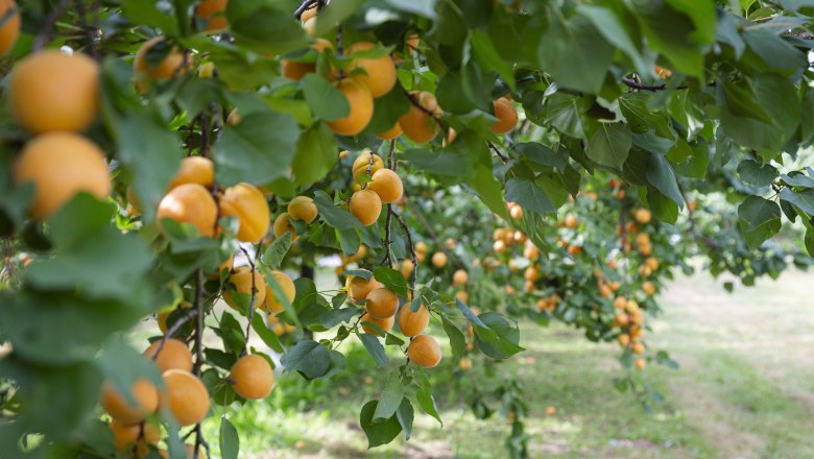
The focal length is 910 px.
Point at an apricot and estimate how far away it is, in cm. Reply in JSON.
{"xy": [61, 171], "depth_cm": 41.5}
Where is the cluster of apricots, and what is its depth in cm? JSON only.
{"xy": [56, 129], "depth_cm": 42.9}
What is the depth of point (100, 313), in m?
0.40
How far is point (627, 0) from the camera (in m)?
0.54
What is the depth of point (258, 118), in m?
0.51
